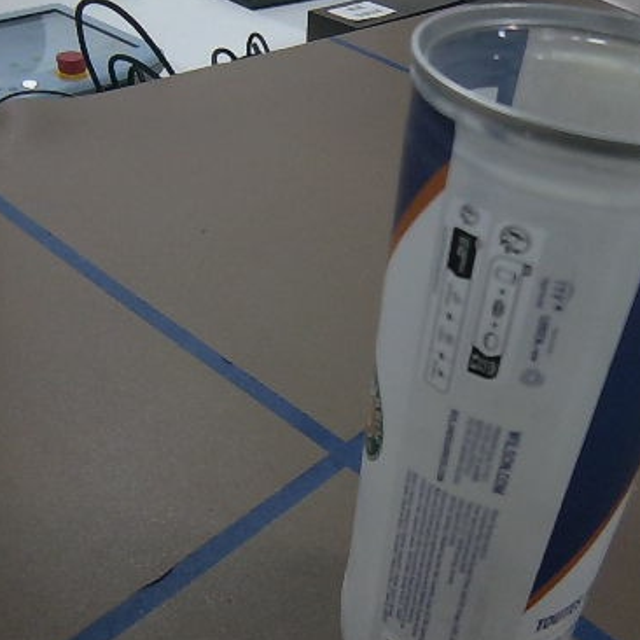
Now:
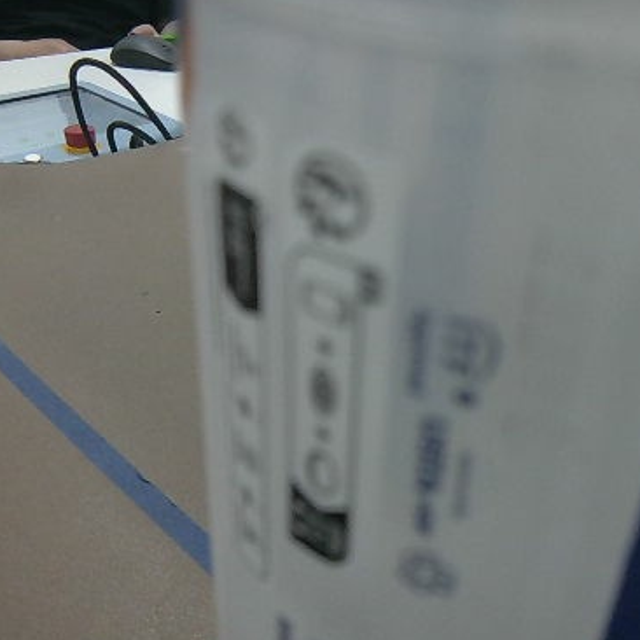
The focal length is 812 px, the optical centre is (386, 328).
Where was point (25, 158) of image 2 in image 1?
[23, 84]
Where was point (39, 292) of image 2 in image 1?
[101, 216]
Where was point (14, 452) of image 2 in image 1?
[122, 342]
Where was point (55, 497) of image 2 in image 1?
[163, 374]
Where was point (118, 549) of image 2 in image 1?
[220, 409]
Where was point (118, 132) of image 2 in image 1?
[118, 63]
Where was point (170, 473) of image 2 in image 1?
[245, 355]
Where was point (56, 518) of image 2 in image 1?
[169, 388]
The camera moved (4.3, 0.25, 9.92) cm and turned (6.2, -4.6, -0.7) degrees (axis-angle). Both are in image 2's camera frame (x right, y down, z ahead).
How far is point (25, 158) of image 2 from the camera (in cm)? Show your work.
Same point in image 1: (23, 84)
Lens distortion: small
Without the rotation = (23, 84) rotated by (-6.2, 4.6, 0.7) degrees = (109, 179)
Parallax in x = 109 − 25 = 84 px
Pixels from centre = 109 − 386 = -277 px
Depth = (focal length × move right − pixels from centre × move ahead) ÷ parallax = (812 × 4.3 − (-277) × 9.92) ÷ 84 = (3491.6 − (-2747.84)) ÷ 84 = 6239.44 ÷ 84 = 74.3 cm
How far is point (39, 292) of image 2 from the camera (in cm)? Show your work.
Same point in image 1: (101, 216)
Lens distortion: small
Without the rotation = (101, 216) rotated by (-6.2, 4.6, 0.7) degrees = (175, 303)
Parallax in x = 175 − 39 = 136 px
Pixels from centre = 175 − 386 = -211 px
Depth = (focal length × move right − pixels from centre × move ahead) ÷ parallax = (812 × 4.3 − (-211) × 9.92) ÷ 136 = (3491.6 − (-2093.12)) ÷ 136 = 5584.72 ÷ 136 = 41.1 cm
